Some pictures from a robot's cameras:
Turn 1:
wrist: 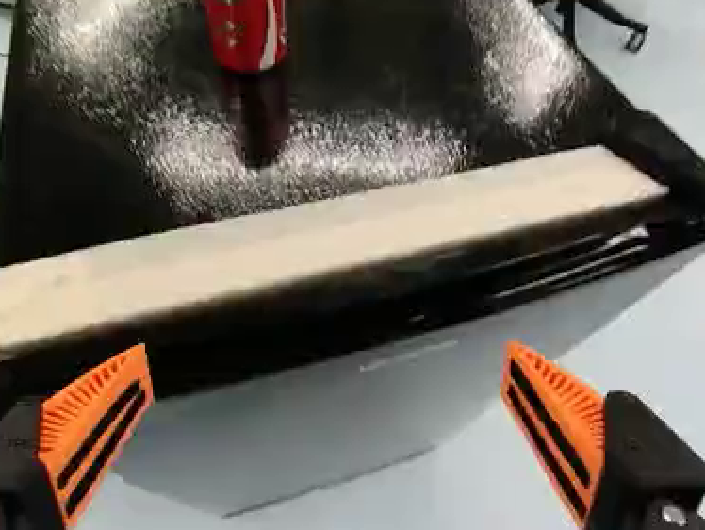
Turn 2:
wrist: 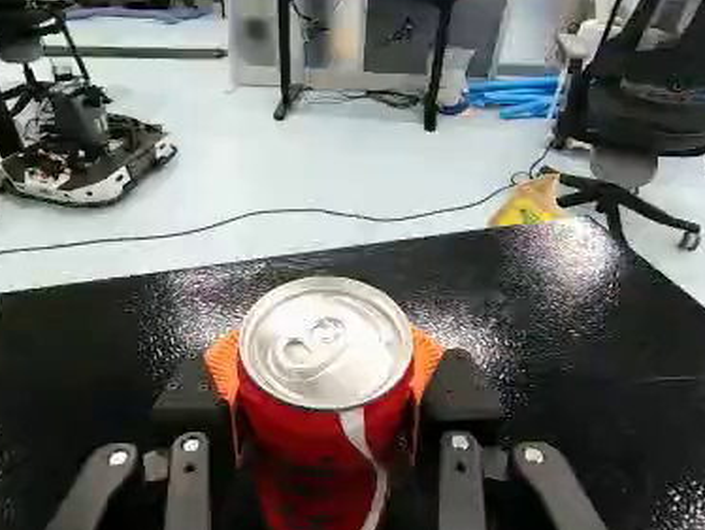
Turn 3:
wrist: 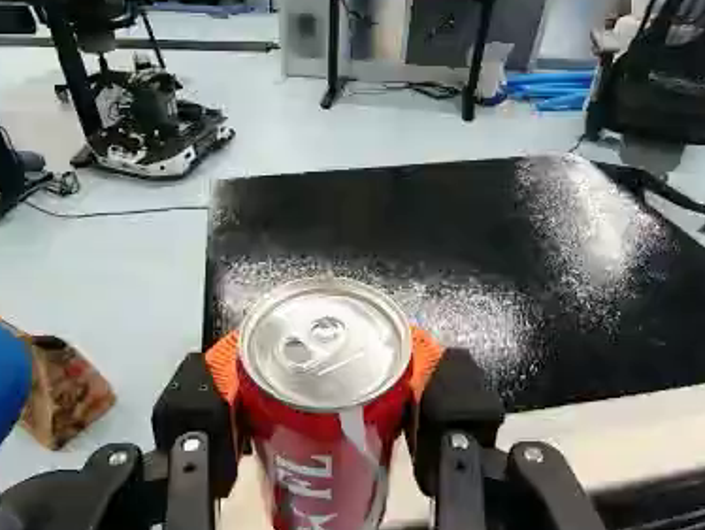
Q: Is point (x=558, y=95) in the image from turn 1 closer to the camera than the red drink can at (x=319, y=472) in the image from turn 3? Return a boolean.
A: False
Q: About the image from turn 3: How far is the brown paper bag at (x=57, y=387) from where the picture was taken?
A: 953 mm.
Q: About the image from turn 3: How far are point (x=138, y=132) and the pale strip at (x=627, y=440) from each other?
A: 2229 mm.
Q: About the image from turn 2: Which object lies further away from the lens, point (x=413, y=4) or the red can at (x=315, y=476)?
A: Point (x=413, y=4).
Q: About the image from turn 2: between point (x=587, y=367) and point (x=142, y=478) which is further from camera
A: Point (x=587, y=367).
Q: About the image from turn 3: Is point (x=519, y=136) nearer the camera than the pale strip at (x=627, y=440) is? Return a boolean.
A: False
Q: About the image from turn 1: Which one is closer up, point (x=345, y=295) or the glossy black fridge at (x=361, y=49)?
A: Point (x=345, y=295).
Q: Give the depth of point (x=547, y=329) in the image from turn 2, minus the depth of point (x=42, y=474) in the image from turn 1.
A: 186 mm.
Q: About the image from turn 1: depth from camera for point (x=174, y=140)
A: 310 mm.
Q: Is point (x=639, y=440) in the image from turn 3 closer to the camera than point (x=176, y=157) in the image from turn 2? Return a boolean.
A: True
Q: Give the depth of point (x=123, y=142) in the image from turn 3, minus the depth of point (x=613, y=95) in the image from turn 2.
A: 455 mm.
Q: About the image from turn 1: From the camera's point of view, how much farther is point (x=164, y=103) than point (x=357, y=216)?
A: 47 mm.
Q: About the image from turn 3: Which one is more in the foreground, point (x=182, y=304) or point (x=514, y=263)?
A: Point (x=514, y=263).
